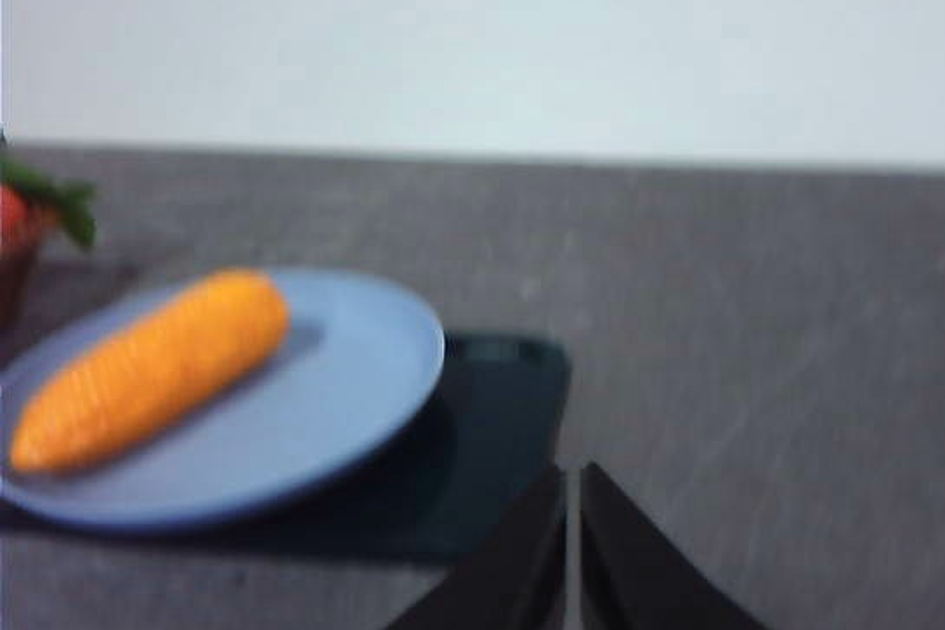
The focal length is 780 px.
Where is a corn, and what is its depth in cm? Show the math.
Position in the image: (153, 368)
Endpoints: (117, 333), (174, 422)
Size in pixels = √((174 − 117)² + (422 − 333)²) = 106 px
Physical size ≈ 4.6 cm
Depth = focal length × physical size ÷ size in pixels = 780 × 4.6 ÷ 106 = 33.8 cm
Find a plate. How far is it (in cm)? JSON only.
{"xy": [345, 389], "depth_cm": 38.6}
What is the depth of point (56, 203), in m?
0.46
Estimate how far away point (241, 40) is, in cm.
71.2
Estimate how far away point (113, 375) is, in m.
0.33
